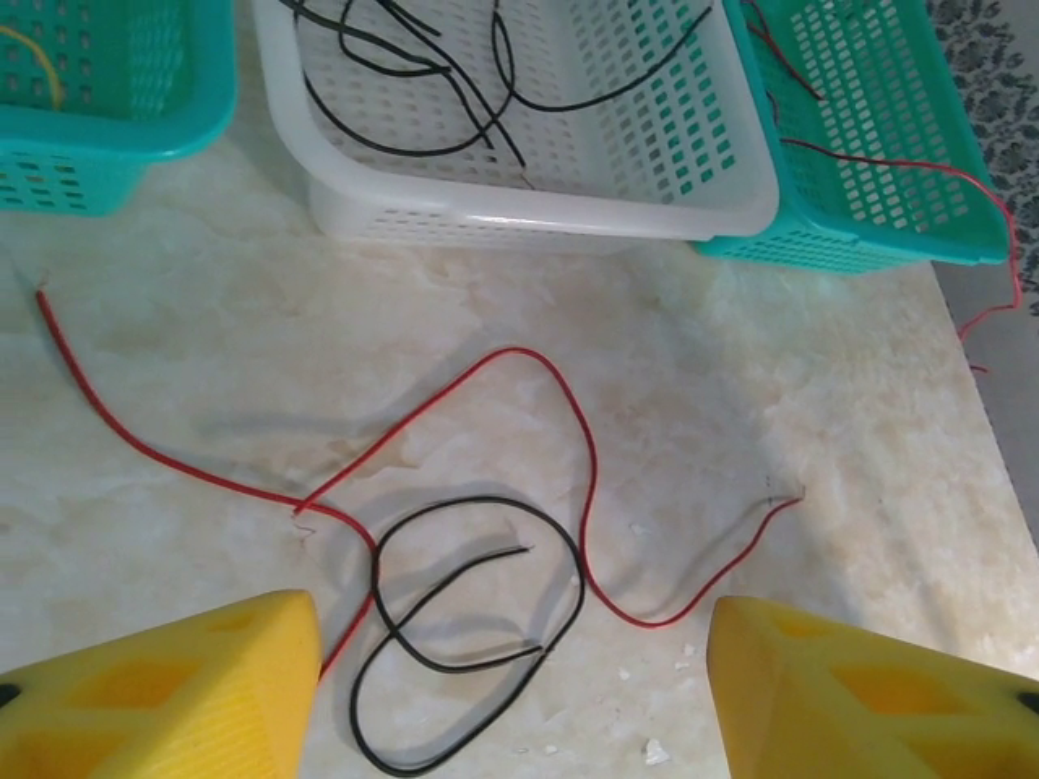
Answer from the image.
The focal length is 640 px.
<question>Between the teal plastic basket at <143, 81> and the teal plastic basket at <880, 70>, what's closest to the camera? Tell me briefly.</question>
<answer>The teal plastic basket at <143, 81>, it seems.</answer>
